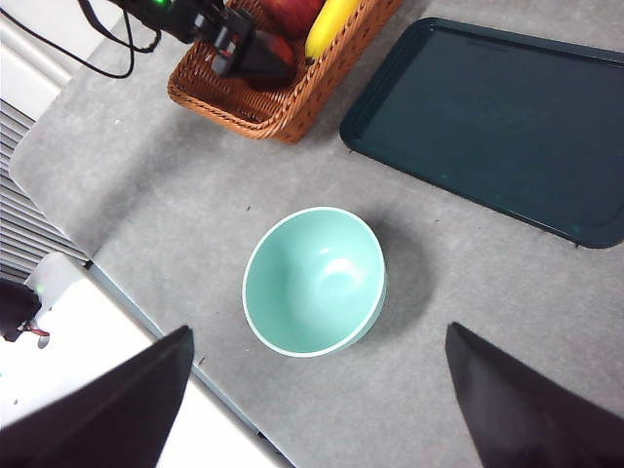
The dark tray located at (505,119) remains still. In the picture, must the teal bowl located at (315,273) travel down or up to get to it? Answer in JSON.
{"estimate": "up"}
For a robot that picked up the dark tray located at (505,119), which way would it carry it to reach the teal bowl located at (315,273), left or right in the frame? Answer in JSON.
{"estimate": "left"}
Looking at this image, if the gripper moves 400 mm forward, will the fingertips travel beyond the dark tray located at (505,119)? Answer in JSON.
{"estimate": true}
